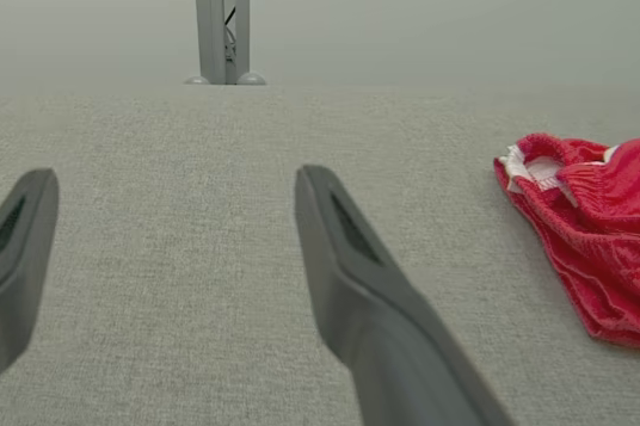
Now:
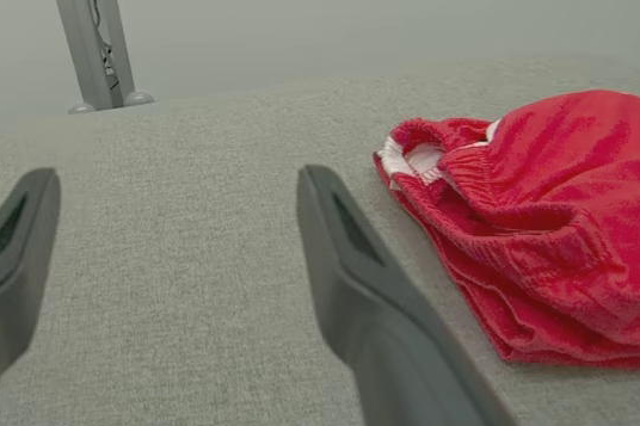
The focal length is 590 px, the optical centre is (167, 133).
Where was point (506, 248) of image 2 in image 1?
[612, 244]
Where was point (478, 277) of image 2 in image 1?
[579, 268]
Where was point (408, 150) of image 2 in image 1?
[530, 160]
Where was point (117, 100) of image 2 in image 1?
[230, 76]
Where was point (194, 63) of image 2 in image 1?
[308, 55]
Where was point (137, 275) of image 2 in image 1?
[281, 222]
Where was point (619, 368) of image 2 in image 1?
out of view
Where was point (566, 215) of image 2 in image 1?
out of view
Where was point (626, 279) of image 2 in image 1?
out of view
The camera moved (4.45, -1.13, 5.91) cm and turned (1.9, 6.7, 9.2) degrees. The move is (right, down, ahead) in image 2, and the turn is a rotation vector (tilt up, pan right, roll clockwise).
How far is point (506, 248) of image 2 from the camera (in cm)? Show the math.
Match in image 1: (612, 244)
Lens distortion: too large to triangulate
Depth by eye: about 18.4 cm
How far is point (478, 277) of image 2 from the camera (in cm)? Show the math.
Match in image 1: (579, 268)
Lens distortion: too large to triangulate
Depth by eye: about 20.9 cm
